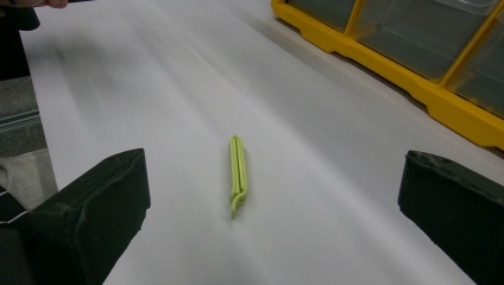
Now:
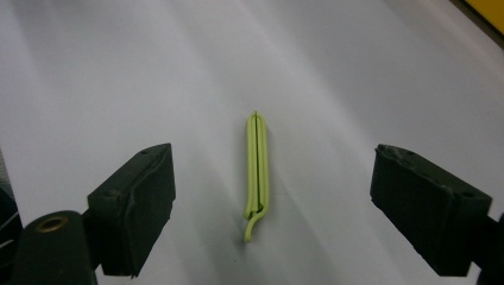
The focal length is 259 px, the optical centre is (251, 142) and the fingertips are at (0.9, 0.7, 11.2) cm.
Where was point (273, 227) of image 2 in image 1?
[254, 209]
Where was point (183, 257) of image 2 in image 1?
[177, 236]
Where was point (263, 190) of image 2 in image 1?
[243, 179]
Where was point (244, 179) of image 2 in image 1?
[229, 178]
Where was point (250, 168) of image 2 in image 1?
[233, 167]
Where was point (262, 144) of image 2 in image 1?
[240, 152]
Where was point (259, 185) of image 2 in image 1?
[240, 177]
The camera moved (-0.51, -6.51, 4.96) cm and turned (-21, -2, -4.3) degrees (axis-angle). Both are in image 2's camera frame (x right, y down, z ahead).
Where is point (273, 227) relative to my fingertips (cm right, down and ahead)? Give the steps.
Match in image 1: (254, 209)
Lens distortion: small
Corrected for the turn = (254, 209) rotated by (21, 2, 4.3) degrees = (262, 113)
Parallax in y = 113 - 227 = -114 px
Pixels from centre = 113 - 142 = -29 px
Depth = (focal length × move down - pixels from centre × move ahead) / parallax = (259 × (-6.51) - (-29) × 4.96) / (-114) = (-1686.09 - (-143.84)) / (-114) = -1542.25 / (-114) = 13.5 cm
Right of the camera = (x - centre x) × depth / focal length = (273 - 251) × 13.5 / 259 = 1.1 cm
Down from the camera = (y - centre y) × depth / focal length = (227 - 142) × 13.5 / 259 = 4.4 cm
Offset = (right, down, depth) - fingertips = (1.1, 4.4, 13.5) - (0.9, 0.7, 11.2) = (0.2, 3.7, 2.3) cm
Would the fingertips close on that exact spot? no
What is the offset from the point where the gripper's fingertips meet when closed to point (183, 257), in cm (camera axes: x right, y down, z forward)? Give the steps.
Match in image 1: (177, 236)
Lens distortion: small
Corrected for the turn = (177, 236) rotated by (21, 2, 4.3) degrees = (188, 132)
Parallax in y = 132 - 257 = -125 px
Pixels from centre = 132 - 142 = -10 px
Depth = (focal length × move down - pixels from centre × move ahead) / parallax = (259 × (-6.51) - (-10) × 4.96) / (-125) = (-1686.09 - (-49.6)) / (-125) = -1636.49 / (-125) = 13.1 cm
Right of the camera = (x - centre x) × depth / focal length = (183 - 251) × 13.1 / 259 = -3.4 cm
Down from the camera = (y - centre y) × depth / focal length = (257 - 142) × 13.1 / 259 = 5.8 cm
Offset = (right, down, depth) - fingertips = (-3.4, 5.8, 13.1) - (0.9, 0.7, 11.2) = (-4.3, 5.1, 1.9) cm
Would the fingertips close on that exact spot? no
